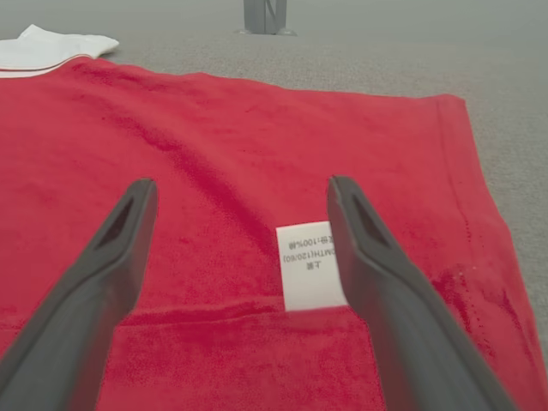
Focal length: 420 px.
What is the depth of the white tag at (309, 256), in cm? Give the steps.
Actual span ≈ 3.1 cm
Edge pixels: (305, 224), (316, 308)
Span in pixels = √((316 − 305)² + (308 − 224)²) = 85 px
Depth = focal length × actual span ÷ span in pixels = 420 × 3.1 ÷ 85 = 15.3 cm
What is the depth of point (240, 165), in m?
0.23
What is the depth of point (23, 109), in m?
0.29
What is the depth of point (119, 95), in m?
0.29
